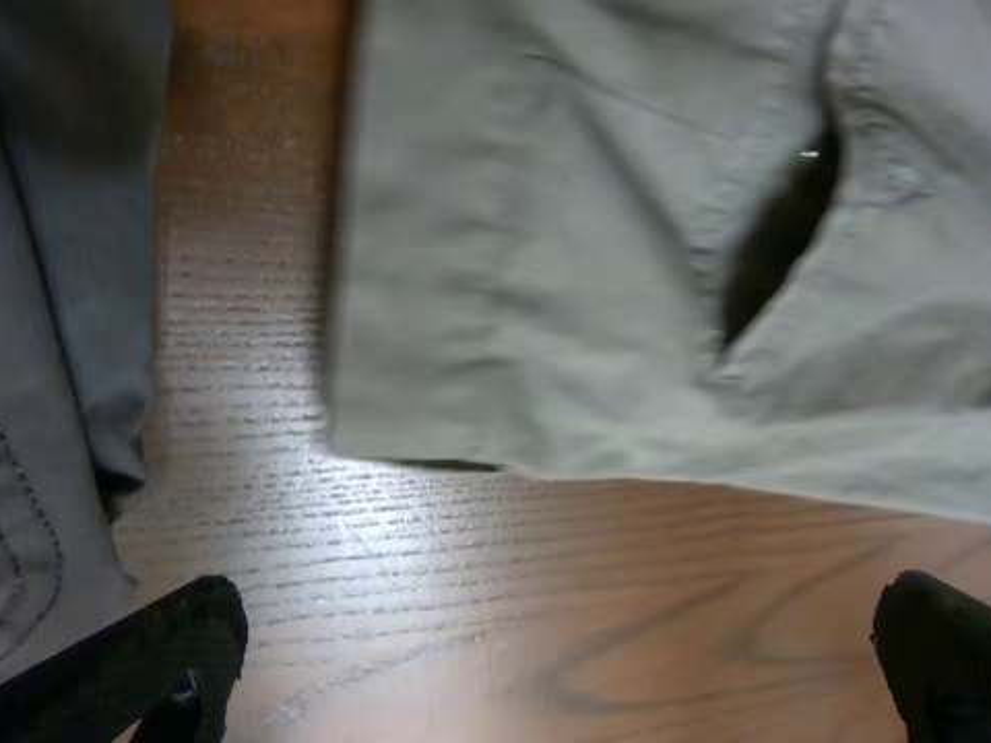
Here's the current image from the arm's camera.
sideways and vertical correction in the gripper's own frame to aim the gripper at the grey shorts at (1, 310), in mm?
left 98, up 31
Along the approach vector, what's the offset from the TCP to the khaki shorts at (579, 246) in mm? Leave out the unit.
118
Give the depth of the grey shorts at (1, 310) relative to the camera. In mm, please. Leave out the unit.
116
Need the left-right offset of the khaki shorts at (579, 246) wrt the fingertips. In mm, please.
right 5
